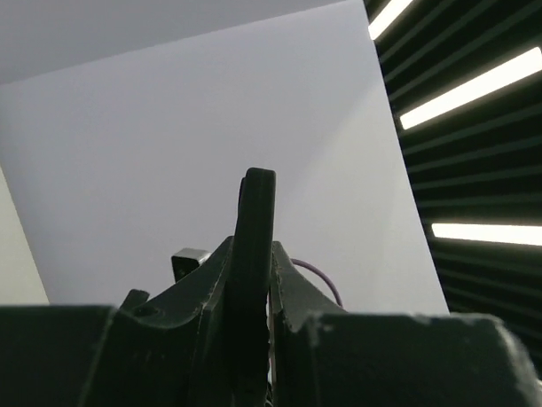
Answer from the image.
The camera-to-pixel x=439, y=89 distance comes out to two hundred forty centimetres.
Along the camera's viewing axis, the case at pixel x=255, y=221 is eleven centimetres out.
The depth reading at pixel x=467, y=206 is two hundred fifty-two centimetres.
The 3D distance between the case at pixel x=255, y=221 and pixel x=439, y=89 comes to two hundred sixty-nine centimetres.
